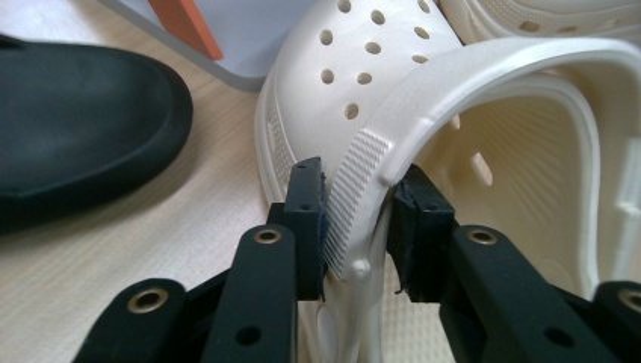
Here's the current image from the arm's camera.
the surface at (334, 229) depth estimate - 8.9cm
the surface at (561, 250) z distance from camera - 12.7cm
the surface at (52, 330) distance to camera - 12.6cm
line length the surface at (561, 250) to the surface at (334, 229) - 9.9cm
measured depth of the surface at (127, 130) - 14.5cm
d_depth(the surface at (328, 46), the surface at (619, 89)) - 4.8cm
